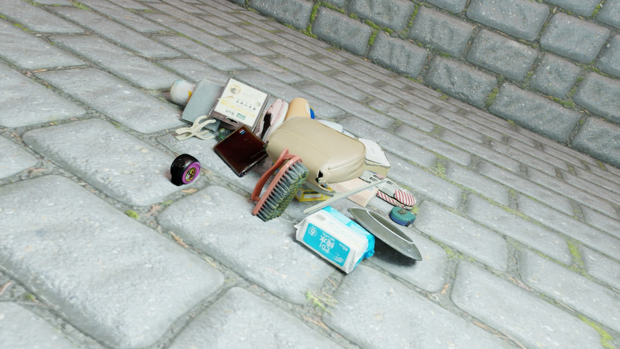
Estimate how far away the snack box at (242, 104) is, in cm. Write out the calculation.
Opposite edges: (255, 88), (233, 129)
Physical size parallel to the image plane ≈ 11.6 cm
Apparent size = √((255 - 233)² + (129 - 88)²) = 47 px
Focal length ≈ 440 px
Depth = focal length · physical size / apparent size = 440 · 11.6 / 47 = 108.6 cm
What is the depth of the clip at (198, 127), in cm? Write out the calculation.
Opposite edges: (174, 136), (214, 136)
Physical size parallel to the image plane ≈ 9.5 cm
Apparent size = 214 - 174 = 40 px
Depth = focal length · physical size / apparent size = 440 · 9.5 / 40 = 104.5 cm
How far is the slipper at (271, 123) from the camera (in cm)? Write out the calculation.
Opposite edges: (286, 102), (258, 136)
Physical size parallel to the image plane ≈ 11.4 cm
Apparent size = √((286 - 258)² + (136 - 102)²) = 44 px
Depth = focal length · physical size / apparent size = 440 · 11.4 / 44 = 114.0 cm
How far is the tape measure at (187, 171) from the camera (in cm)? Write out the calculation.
Opposite edges: (185, 153), (185, 184)
Physical size parallel to the image plane ≈ 6.0 cm
Apparent size = 184 - 153 = 31 px
Depth = focal length · physical size / apparent size = 440 · 6.0 / 31 = 85.2 cm
